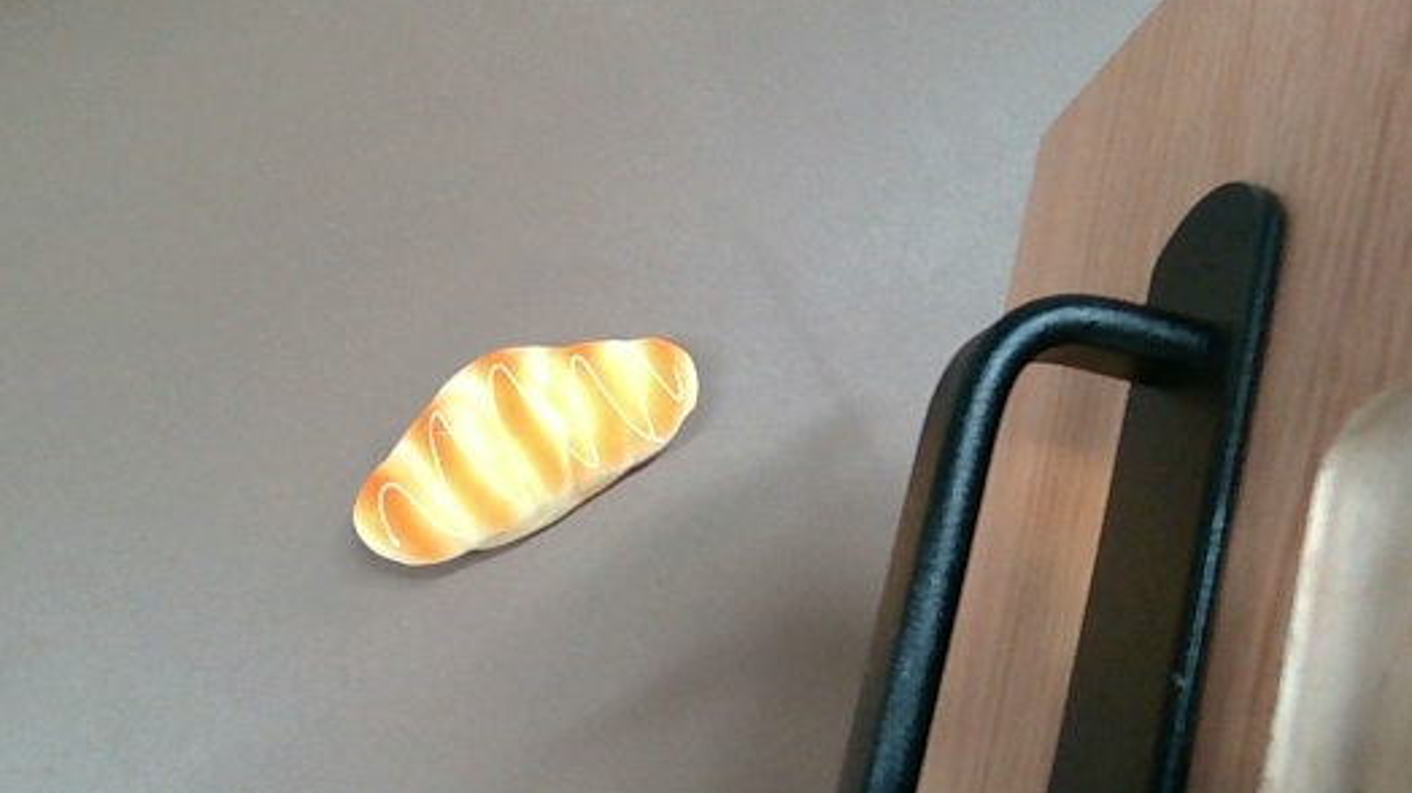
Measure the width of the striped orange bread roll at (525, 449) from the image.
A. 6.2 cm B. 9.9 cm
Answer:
A.
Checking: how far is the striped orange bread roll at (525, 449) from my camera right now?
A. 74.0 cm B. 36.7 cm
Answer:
B.
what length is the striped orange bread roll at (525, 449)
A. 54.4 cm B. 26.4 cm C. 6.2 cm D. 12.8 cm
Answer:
D.
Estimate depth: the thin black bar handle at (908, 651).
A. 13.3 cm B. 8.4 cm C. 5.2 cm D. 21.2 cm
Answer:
A.
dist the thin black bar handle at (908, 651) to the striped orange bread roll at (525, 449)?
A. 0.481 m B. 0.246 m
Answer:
B.
